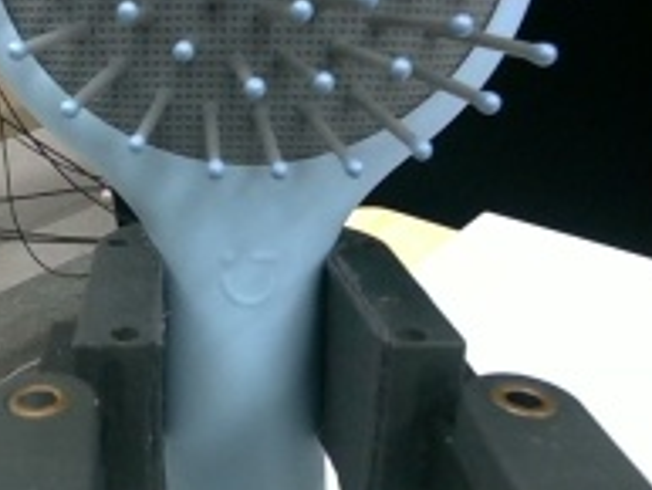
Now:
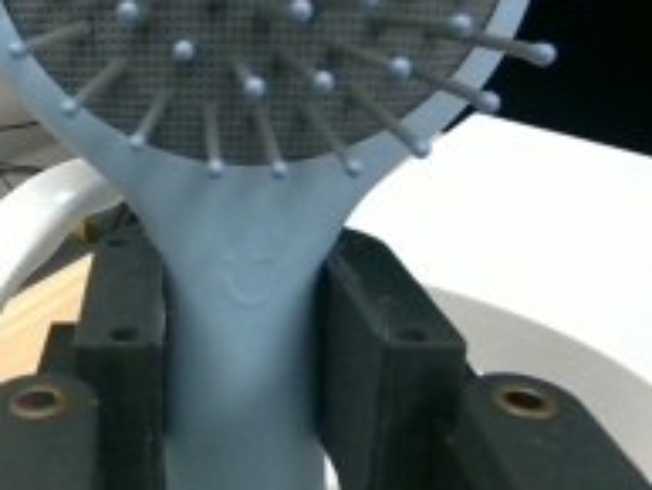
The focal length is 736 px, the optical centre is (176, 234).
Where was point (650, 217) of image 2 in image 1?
out of view
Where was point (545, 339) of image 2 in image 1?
hidden
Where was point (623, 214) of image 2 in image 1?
[627, 313]
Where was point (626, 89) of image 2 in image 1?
[629, 187]
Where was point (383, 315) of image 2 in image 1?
on the gripper
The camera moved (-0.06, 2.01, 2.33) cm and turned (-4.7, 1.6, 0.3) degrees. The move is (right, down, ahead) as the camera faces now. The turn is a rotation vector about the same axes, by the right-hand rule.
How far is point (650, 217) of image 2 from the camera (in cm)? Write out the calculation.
Same point in image 1: out of view, so can't triangulate
Depth by eye: about 39.1 cm
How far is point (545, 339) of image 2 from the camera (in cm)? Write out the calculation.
Same point in image 1: hidden, so can't triangulate
Depth by eye: about 16.4 cm
